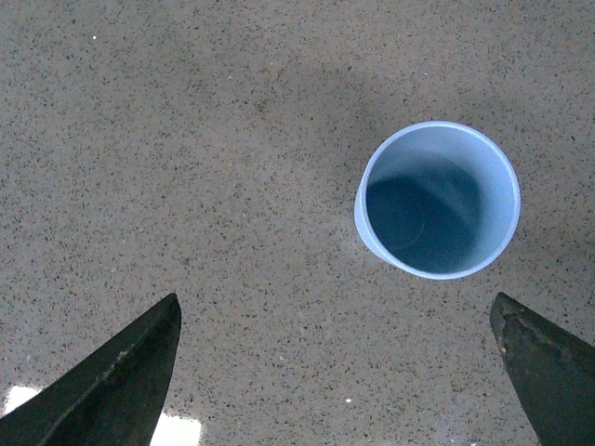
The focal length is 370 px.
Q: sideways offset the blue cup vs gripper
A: right: 9.1 centimeters
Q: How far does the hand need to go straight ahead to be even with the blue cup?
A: 15.9 centimeters
